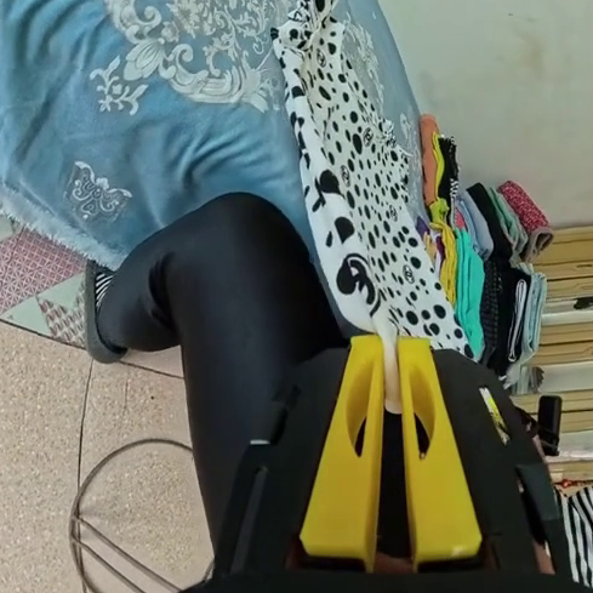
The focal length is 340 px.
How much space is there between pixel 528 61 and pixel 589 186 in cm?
115.3

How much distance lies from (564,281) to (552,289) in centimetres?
11.9

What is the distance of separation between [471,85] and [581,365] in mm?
2006

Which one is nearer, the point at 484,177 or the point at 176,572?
the point at 176,572

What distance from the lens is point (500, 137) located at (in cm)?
169.6

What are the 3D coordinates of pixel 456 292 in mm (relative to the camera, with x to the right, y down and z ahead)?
(568, -25, 1133)

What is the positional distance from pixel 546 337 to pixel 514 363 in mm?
932

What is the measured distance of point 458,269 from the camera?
1.170 metres

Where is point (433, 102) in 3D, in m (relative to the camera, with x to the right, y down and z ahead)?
(0.670, -1.091, 1.621)

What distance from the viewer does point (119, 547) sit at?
0.860 meters

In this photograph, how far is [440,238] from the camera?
1.257 meters

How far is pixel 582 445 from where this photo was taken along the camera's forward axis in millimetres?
1608

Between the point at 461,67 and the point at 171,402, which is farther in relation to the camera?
the point at 461,67

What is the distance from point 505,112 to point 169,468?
231.0cm

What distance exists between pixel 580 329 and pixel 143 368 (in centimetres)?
260.9

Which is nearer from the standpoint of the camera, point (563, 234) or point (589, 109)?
point (589, 109)

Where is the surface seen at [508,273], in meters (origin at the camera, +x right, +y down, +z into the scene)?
(1.111, -0.157, 1.578)

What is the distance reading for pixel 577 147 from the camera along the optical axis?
153.7 cm

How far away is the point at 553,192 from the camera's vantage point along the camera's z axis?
76.12 inches

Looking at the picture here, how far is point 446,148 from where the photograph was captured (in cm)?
147.6

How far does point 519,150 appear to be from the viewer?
1.732 metres

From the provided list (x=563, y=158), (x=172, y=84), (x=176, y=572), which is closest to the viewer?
(x=172, y=84)

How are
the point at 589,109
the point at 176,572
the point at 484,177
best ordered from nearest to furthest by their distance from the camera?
the point at 176,572 < the point at 589,109 < the point at 484,177
